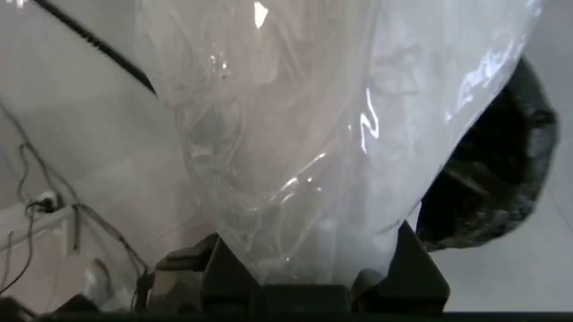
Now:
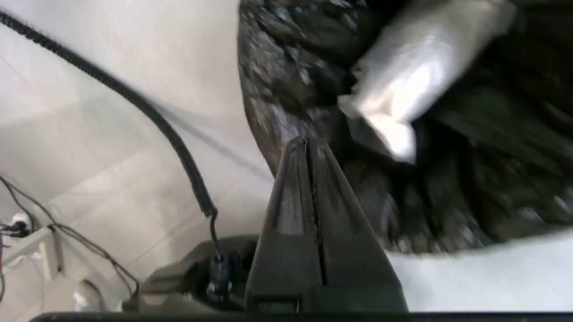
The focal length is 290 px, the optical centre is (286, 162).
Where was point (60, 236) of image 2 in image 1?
[81, 216]
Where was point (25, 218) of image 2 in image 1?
[53, 196]
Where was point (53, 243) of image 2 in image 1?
[74, 222]
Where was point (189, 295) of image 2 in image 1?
[201, 273]
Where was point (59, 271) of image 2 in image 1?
[75, 249]
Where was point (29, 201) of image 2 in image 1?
[59, 180]
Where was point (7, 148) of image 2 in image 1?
[47, 131]
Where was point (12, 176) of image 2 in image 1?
[47, 157]
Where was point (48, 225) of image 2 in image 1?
[73, 205]
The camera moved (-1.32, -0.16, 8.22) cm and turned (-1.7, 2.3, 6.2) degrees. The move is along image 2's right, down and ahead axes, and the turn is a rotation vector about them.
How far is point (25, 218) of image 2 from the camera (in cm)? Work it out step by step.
Same point in image 1: (53, 196)
Lens distortion: too large to triangulate
Depth ≈ 117.4 cm
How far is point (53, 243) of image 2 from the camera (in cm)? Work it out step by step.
Same point in image 1: (74, 222)
Lens distortion: too large to triangulate
Depth ≈ 122.8 cm
